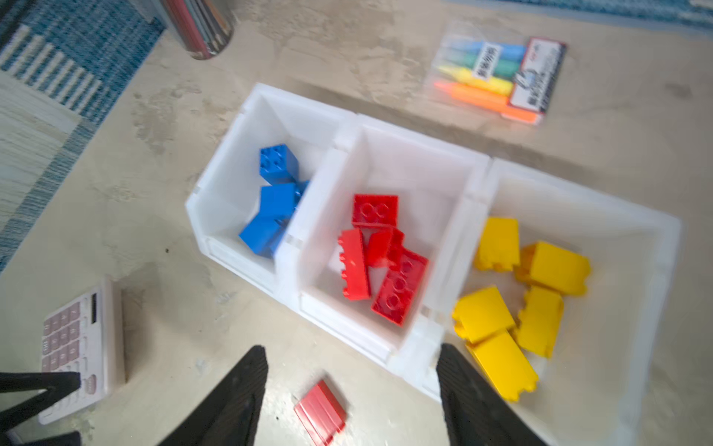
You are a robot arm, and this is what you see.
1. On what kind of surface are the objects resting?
A mottled beige-grey tabletop
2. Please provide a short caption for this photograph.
Toy bricks sorted by colour into white bins
3. depth from camera for point (205, 322)
In m, please. Roughly is fine. Digits only.
0.29
4. nearer the camera? point (434, 319) or the point at (405, 162)
point (434, 319)
5. Which is the closer of the two, point (572, 103) or point (594, 206)?
point (594, 206)
6. So how far away from us is point (630, 407) in this picture? In m, please. Roughly is fine. Digits only.
0.15
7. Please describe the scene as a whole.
Three joined white bins sit on a mottled beige-grey surface, holding blue, red and yellow toy bricks respectively, while one red brick lies outside them near the dark gripper fingers. A clear packet of brightly coloured sticks lies above the bins, and a container of pencil-like items stands at the upper left. A white device with a grid of pinkish keys, resembling a calculator, is at the lower left.
